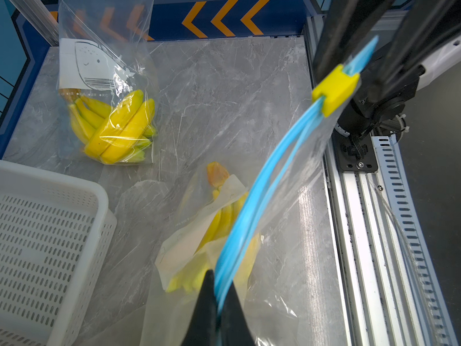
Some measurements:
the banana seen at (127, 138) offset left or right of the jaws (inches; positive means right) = -7
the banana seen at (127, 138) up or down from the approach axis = down
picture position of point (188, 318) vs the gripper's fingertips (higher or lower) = lower
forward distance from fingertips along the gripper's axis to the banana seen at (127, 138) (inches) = 11
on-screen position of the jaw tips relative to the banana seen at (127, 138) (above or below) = below
